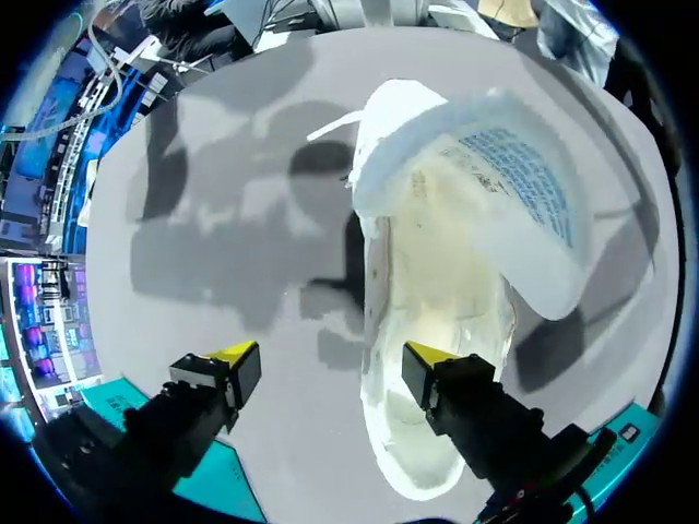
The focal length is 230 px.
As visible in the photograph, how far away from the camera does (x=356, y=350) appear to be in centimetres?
19.2

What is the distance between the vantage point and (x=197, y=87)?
25.7cm

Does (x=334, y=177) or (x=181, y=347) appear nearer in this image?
(x=334, y=177)

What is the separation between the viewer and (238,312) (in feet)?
0.716

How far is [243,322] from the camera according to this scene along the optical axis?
21.7cm

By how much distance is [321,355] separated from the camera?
0.199 m

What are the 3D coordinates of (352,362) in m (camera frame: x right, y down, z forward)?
(0.009, 0.091, 0.193)

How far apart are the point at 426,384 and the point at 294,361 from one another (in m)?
0.161

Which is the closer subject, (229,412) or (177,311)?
(229,412)

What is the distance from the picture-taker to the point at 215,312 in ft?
0.738

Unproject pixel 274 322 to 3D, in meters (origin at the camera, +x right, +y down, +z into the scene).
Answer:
(-0.065, 0.058, 0.209)

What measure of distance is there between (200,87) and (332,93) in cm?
26.6

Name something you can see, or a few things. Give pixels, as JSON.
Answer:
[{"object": "tongue", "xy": [513, 209]}]

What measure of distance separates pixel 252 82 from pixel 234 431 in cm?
47.4

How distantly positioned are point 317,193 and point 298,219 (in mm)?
29

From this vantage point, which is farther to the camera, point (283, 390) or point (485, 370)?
point (283, 390)

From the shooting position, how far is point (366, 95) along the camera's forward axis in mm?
195

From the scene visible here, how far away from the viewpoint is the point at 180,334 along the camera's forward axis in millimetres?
240
